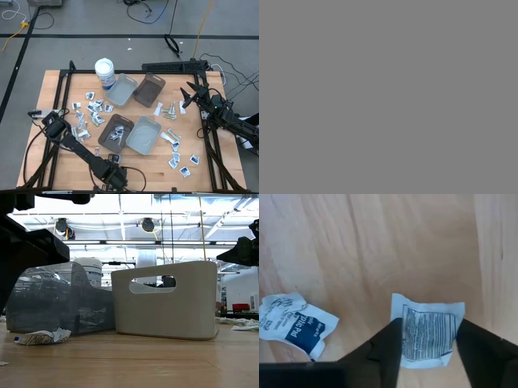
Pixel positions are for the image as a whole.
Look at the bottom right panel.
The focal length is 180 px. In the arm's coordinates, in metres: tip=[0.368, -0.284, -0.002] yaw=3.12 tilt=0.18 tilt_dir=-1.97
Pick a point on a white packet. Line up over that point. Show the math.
White packet: at (428, 335)
Spot straight below the gripper: (427, 323)
Error right in the image: about -0.001 m
Error up in the image: about -0.003 m
Image right, in the arm's axes = (cos(yaw), sin(yaw)) = (cos(3.12), sin(3.12)) = (-1.000, 0.022)
Image up, in the arm's axes = (-sin(yaw), cos(yaw)) = (-0.022, -1.000)
Move = error right * image right + error up * image up = -0.001 * (-1.000, 0.022) + (-0.003) * (-0.022, -1.000) = (0.001, 0.003) m
New position = tip + move = (0.368, -0.284) + (0.001, 0.003) = (0.369, -0.281) m
Length of the move = sqrt(0.001^2 + 0.003^2) = 0.003 m
Lined up to begin with (within 0.02 m)? 0.003 < 0.02, so yes
